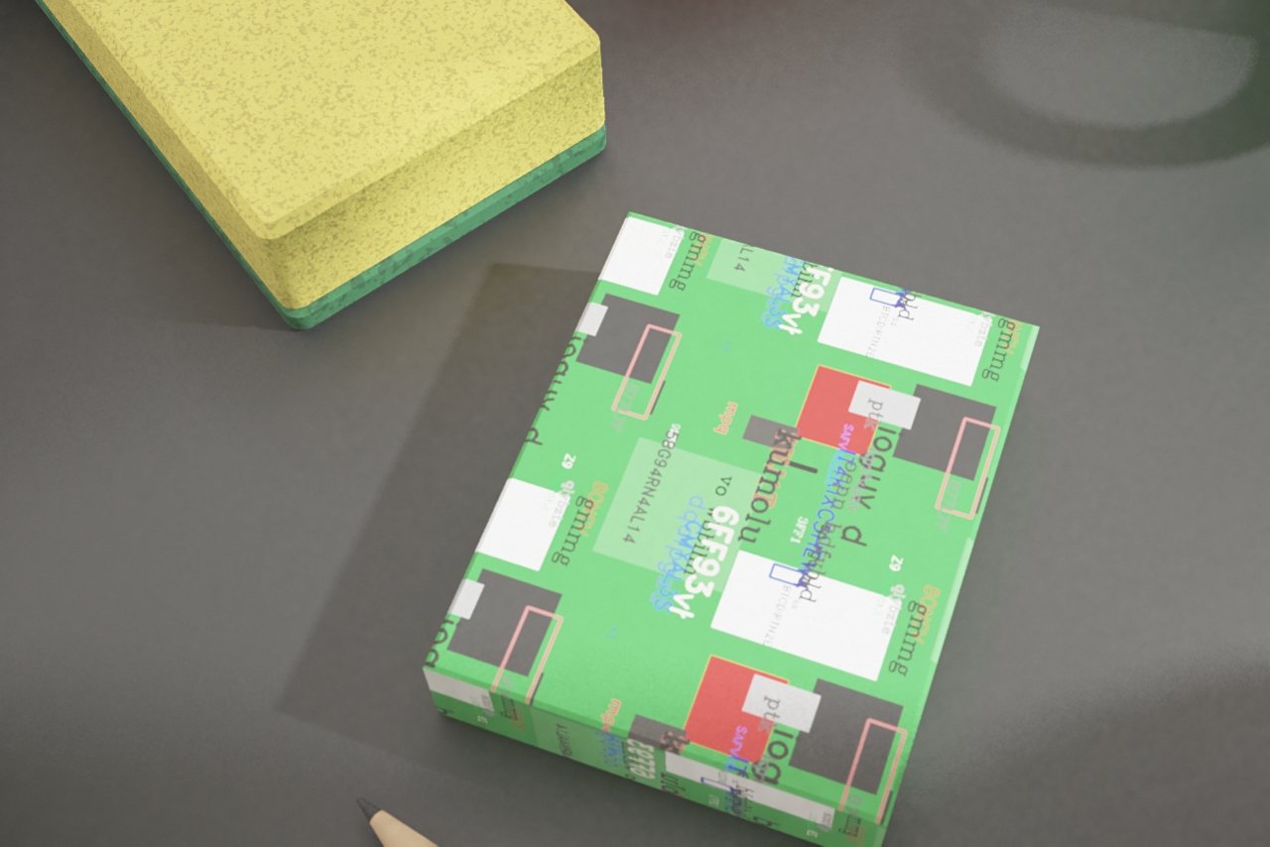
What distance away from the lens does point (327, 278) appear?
32.6cm

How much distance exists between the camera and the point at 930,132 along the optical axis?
0.35 metres

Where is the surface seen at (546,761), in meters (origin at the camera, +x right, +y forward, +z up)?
(-0.014, 0.292, -0.055)

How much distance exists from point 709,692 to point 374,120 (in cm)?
11.9

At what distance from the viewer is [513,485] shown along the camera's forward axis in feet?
0.96

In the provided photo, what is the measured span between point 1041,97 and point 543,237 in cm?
10.3

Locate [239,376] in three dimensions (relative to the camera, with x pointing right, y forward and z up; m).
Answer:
(-0.073, 0.331, 0.009)

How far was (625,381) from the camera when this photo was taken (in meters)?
0.30

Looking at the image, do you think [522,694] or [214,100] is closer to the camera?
[522,694]

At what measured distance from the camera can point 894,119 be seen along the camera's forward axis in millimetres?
356

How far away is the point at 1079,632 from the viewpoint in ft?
0.99

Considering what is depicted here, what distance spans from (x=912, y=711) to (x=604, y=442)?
0.07 meters

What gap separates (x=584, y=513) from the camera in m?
0.29

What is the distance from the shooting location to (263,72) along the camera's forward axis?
0.33 m

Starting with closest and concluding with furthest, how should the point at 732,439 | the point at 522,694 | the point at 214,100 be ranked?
the point at 522,694
the point at 732,439
the point at 214,100

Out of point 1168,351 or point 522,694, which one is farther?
point 1168,351

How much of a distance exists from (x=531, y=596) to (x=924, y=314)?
84mm
